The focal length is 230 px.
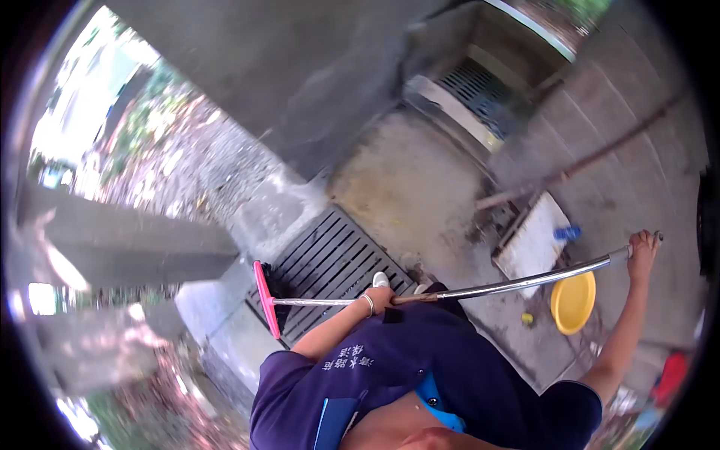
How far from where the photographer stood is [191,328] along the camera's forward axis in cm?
142.7

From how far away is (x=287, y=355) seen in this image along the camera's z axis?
1.195 ft

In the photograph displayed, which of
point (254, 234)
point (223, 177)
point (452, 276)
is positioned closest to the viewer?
point (452, 276)

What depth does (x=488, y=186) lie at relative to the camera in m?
1.36

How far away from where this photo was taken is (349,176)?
145.2cm

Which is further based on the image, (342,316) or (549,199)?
(549,199)

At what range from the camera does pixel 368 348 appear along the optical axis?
28.1cm

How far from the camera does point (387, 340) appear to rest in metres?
0.30

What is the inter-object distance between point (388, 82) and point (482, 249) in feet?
3.86

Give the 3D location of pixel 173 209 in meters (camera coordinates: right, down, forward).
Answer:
(-1.976, -0.160, 1.805)

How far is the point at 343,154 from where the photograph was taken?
1342 mm

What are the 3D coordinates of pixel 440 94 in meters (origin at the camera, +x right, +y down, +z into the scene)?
(0.461, -0.779, 1.175)

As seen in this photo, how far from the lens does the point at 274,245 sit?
144.4 centimetres

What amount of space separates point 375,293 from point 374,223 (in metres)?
0.86

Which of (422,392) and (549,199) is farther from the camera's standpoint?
(549,199)

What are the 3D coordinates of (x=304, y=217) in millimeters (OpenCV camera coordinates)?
(-378, -47, 1466)

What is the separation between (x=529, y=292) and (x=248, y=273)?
5.484ft

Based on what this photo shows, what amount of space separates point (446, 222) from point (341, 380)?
4.158 ft

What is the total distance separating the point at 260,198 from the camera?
1514 millimetres

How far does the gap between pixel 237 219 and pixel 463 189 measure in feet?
5.16

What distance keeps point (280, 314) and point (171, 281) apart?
104.4cm

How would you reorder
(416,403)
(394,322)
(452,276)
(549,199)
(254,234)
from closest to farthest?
1. (416,403)
2. (394,322)
3. (549,199)
4. (452,276)
5. (254,234)
